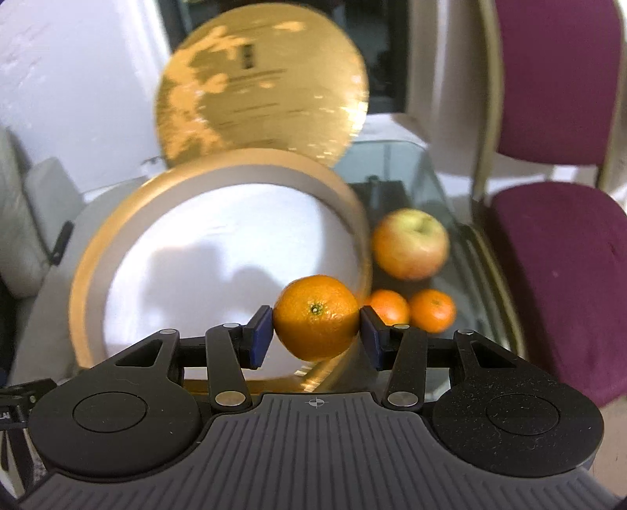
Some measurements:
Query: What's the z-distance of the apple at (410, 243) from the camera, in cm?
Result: Roughly 28.0 cm
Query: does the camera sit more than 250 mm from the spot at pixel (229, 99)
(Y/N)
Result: Y
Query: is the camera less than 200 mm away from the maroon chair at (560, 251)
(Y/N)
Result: N
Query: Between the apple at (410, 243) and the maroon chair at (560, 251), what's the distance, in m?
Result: Roughly 0.261 m
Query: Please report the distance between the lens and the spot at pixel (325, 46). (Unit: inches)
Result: Roughly 15.5 in
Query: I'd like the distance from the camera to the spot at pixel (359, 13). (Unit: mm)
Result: Roughly 428 mm
